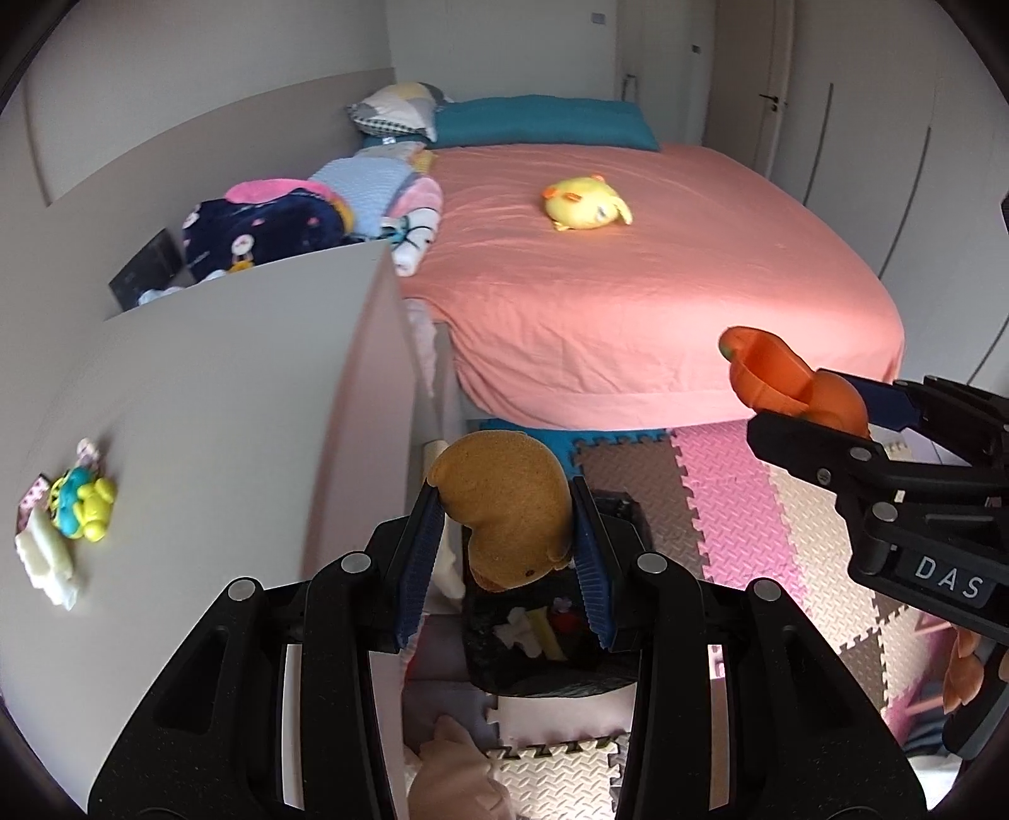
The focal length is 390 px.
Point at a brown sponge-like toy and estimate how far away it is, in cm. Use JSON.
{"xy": [505, 505], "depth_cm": 9.9}
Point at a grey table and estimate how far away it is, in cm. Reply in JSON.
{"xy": [209, 404], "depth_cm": 21.0}
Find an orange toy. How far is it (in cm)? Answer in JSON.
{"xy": [789, 379], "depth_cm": 11.7}
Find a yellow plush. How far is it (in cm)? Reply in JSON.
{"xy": [587, 202], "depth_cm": 83.9}
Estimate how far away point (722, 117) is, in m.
2.045
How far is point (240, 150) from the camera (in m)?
0.613
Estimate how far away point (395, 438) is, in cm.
33.7
